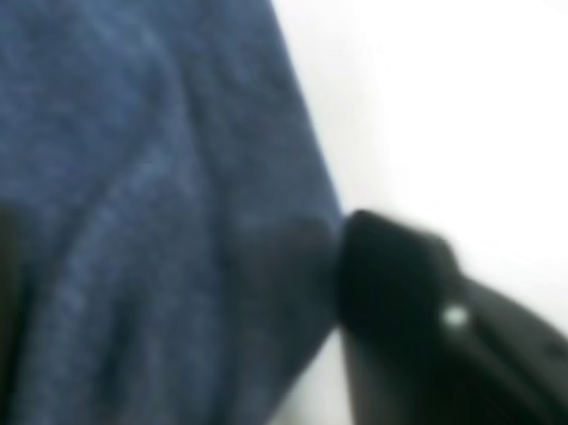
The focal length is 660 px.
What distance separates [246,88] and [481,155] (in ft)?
0.180

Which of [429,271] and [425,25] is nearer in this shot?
[429,271]

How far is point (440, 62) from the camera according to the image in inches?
5.85

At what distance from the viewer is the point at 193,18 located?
11.5 centimetres

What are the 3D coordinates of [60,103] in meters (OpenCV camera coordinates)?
(-0.037, -0.018, 0.105)

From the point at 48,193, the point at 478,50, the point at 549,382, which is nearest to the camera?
the point at 549,382

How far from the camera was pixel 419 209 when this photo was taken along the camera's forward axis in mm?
140

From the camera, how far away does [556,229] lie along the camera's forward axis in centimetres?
14.0

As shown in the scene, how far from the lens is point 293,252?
0.107 meters

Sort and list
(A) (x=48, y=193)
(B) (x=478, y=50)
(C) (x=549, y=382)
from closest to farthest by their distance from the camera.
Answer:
(C) (x=549, y=382)
(A) (x=48, y=193)
(B) (x=478, y=50)

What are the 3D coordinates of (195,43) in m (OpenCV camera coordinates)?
(-0.016, -0.028, 0.114)

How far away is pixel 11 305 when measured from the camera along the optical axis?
0.304 ft

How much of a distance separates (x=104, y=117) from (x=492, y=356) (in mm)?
68

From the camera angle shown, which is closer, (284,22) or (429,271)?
(429,271)

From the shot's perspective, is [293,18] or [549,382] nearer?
[549,382]

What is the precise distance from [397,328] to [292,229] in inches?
1.06

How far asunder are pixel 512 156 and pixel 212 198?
0.067m

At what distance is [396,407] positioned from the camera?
0.087m

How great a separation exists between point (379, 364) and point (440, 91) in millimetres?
74

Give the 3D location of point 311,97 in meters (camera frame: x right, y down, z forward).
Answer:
(0.005, -0.024, 0.145)

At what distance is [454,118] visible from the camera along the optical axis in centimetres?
14.5

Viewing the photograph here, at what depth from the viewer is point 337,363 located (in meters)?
0.130

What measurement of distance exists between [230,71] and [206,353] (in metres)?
0.048
